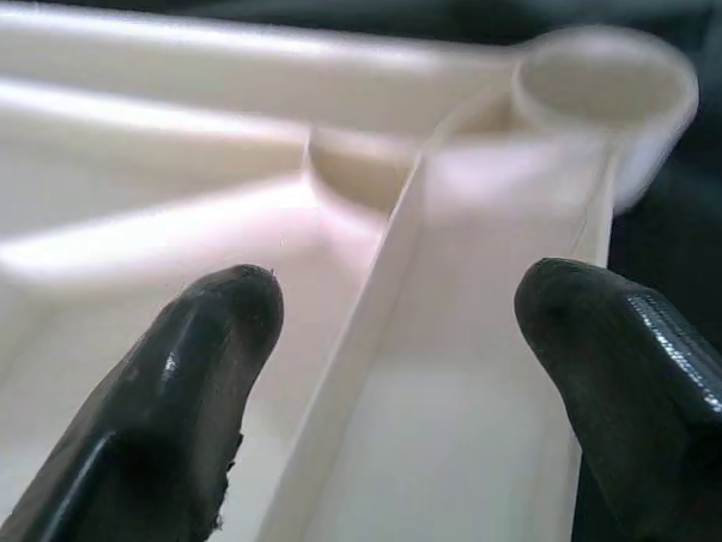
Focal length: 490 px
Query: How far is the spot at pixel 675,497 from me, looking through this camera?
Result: approximately 6.1 cm
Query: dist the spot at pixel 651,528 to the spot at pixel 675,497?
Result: approximately 0.7 cm
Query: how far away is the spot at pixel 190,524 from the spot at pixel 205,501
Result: approximately 0.3 cm
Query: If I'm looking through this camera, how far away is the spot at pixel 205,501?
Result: approximately 6.6 cm
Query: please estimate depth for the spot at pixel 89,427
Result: approximately 5.7 cm
